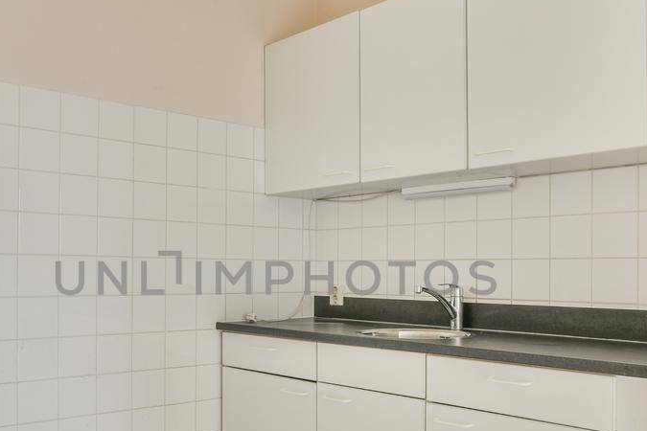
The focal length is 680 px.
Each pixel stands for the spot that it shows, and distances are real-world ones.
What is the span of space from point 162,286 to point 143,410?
507 millimetres

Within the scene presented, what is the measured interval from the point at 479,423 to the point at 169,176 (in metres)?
1.56

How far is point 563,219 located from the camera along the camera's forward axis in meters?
2.48

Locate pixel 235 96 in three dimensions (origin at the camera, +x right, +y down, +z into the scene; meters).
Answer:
(-0.41, -0.53, 3.10)

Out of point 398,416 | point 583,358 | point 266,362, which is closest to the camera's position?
point 583,358

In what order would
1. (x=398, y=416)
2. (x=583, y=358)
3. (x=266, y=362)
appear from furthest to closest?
(x=266, y=362), (x=398, y=416), (x=583, y=358)

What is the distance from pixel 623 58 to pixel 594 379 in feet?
3.06

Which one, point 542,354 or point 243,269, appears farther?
point 243,269

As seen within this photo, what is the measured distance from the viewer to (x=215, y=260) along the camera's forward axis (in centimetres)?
293

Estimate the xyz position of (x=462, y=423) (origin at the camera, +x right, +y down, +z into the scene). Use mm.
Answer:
(413, 638, 2047)

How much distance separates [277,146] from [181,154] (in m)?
0.48

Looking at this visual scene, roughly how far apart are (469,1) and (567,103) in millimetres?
539

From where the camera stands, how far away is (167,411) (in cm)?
272

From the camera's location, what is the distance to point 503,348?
2.04 metres

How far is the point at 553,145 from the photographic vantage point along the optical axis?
2.20m

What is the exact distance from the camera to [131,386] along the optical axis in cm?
261

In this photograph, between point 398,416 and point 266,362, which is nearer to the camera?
point 398,416

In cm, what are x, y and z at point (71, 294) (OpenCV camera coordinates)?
(-95, 30, 245)

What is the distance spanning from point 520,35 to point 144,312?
1703 mm

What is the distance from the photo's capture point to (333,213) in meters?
3.31

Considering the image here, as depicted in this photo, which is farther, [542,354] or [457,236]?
[457,236]

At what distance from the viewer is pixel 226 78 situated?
121 inches

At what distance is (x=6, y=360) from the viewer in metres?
2.27
